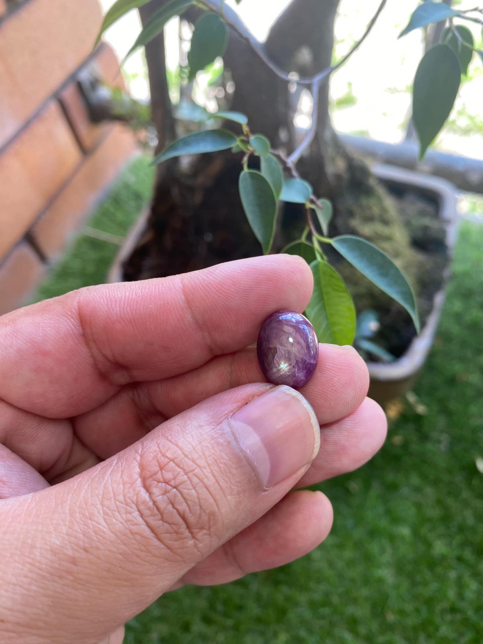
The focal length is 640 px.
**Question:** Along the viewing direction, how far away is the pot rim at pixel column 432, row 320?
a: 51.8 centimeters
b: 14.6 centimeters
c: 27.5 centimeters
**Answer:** a

